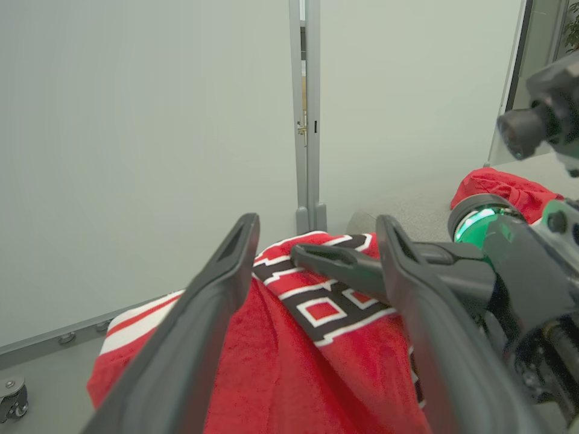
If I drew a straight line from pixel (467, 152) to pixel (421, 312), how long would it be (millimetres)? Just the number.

1406

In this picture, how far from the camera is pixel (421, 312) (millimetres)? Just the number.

70

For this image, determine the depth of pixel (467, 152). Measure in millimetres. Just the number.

1222

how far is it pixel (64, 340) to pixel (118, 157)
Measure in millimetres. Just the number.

527

